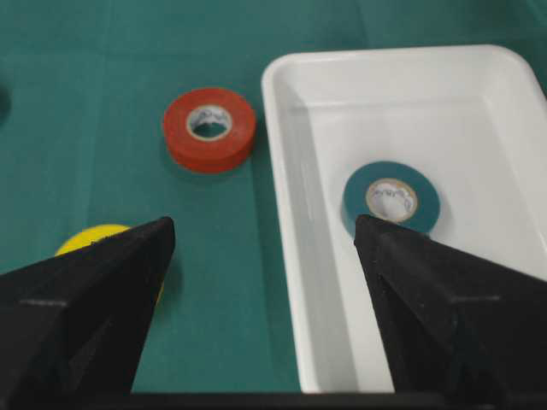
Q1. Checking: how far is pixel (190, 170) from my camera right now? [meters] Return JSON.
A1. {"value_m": 0.443}

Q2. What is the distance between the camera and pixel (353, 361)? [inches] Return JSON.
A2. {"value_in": 14.3}

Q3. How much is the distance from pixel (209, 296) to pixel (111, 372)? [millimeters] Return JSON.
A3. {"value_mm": 271}

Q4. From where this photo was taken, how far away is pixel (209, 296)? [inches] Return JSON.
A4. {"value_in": 15.3}

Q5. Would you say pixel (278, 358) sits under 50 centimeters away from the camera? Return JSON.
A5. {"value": true}

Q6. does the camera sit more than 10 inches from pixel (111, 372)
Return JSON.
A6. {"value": false}

